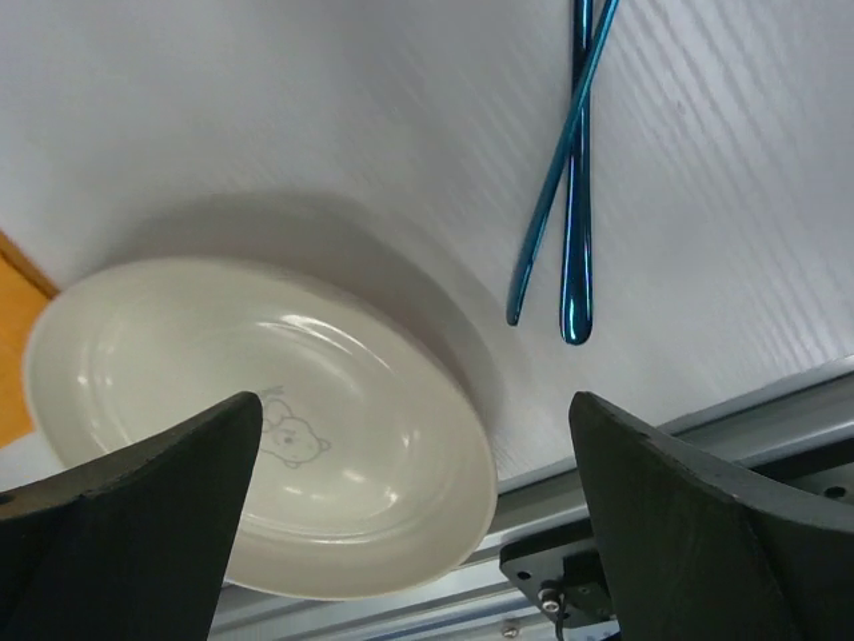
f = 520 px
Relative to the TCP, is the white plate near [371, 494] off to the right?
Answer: no
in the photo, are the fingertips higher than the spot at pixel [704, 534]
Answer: yes
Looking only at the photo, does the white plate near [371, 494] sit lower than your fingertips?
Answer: yes
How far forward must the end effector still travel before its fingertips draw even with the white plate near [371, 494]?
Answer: roughly 0.9in
